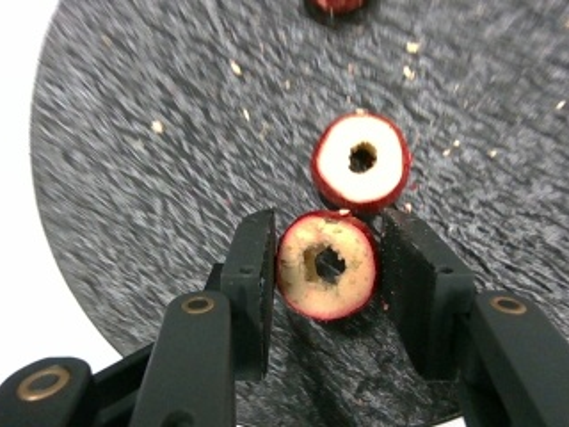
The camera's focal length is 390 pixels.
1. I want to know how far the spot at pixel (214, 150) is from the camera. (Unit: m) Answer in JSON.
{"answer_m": 0.144}
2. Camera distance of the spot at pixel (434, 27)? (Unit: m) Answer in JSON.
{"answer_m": 0.129}
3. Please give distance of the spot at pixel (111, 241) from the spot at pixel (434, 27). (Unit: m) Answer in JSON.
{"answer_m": 0.136}
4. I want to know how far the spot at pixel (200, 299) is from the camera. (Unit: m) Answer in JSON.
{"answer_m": 0.069}
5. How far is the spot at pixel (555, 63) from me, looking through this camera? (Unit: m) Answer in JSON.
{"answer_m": 0.117}
